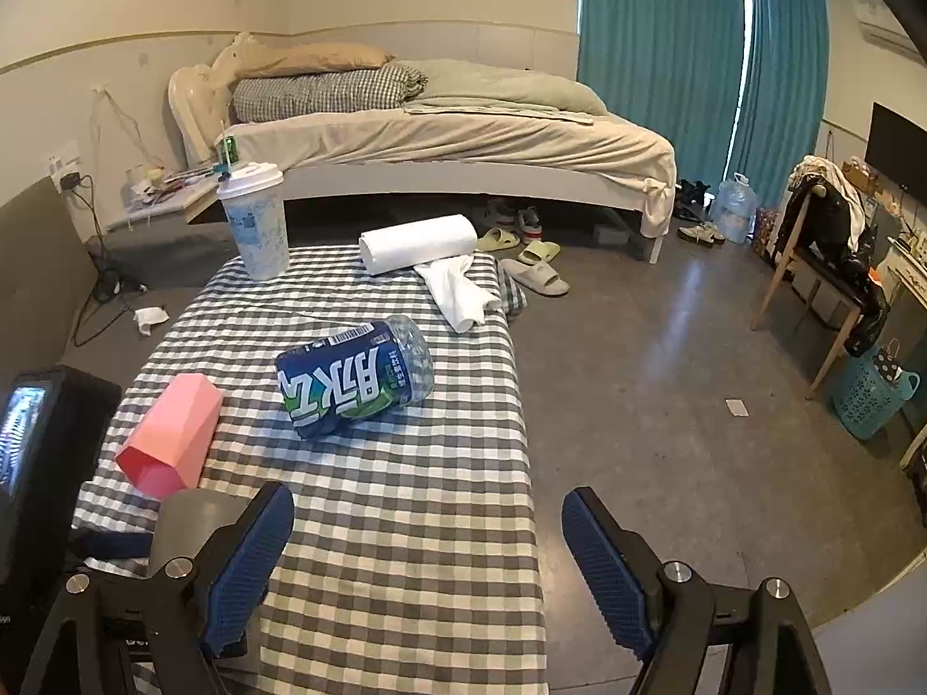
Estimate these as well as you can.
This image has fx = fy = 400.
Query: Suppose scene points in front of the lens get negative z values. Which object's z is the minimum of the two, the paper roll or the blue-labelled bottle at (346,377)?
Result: the paper roll
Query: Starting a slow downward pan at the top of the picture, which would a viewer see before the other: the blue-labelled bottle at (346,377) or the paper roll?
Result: the paper roll
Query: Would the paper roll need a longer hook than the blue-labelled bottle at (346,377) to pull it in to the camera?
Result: yes
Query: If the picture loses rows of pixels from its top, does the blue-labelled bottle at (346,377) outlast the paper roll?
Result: yes
